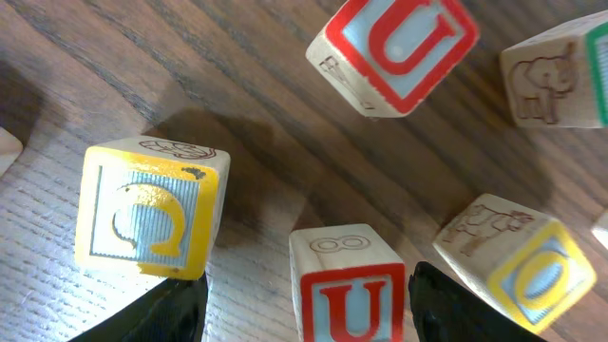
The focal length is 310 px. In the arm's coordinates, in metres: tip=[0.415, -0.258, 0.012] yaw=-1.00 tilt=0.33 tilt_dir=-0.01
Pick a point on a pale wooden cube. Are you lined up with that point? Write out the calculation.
Pale wooden cube: pixel (347, 266)
Going straight down, the gripper lands at: (302, 280)
Gap right in the image ≈ 0.010 m
Gap up in the image ≈ 0.009 m
Image right, in the arm's axes = (cos(yaw), sin(yaw)) = (cos(-1.00), sin(-1.00)) = (0.540, -0.841)
Image up, in the arm's axes = (-sin(yaw), cos(yaw)) = (0.841, 0.540)
Move = gap right · image right + gap up · image up = 0.010 · (0.540, -0.841) + 0.009 · (0.841, 0.540) = (0.013, -0.004) m
Goal = tip + move = (0.415, -0.258) + (0.013, -0.004) = (0.428, -0.262) m
Distance to move = √(0.013² + (-0.004)²) = 0.014 m
Lined up (within 0.02 m)? 0.014 < 0.02, so yes
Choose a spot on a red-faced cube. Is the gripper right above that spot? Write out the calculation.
Red-faced cube: pixel (389, 47)
Going straight down, the gripper lands at: (302, 280)
Gap right in the image ≈ 0.017 m
Gap up in the image ≈ 0.066 m
Image right, in the arm's axes = (cos(yaw), sin(yaw)) = (cos(-1.00), sin(-1.00)) = (0.540, -0.841)
Image up, in the arm's axes = (-sin(yaw), cos(yaw)) = (0.841, 0.540)
Move = gap right · image right + gap up · image up = 0.017 · (0.540, -0.841) + 0.066 · (0.841, 0.540) = (0.065, 0.021) m
Goal = tip + move = (0.415, -0.258) + (0.065, 0.021) = (0.480, -0.237) m
Distance to move = √(0.065² + 0.021²) = 0.068 m
Lined up (within 0.02 m)? 0.068 ≥ 0.02, so no
